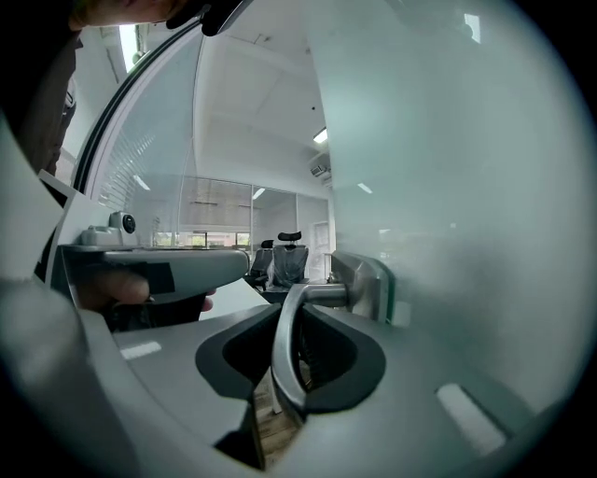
[request] Tell me the distance from the viewpoint to pixel (246, 178). (Unit: m) Just the number.
[reply] 3.06
[request] Measure how far pixel (308, 199) and pixel (279, 275) are from each other. (Unit: m) Just the number.
[reply] 2.74
[request] Is pixel (225, 138) less than 2 m out from the lens? True or false?
[reply] false
[request] Based on this photo, what's the distance between pixel (318, 186) and pixel (316, 132)? (Unit: m) Just the number.
[reply] 1.60
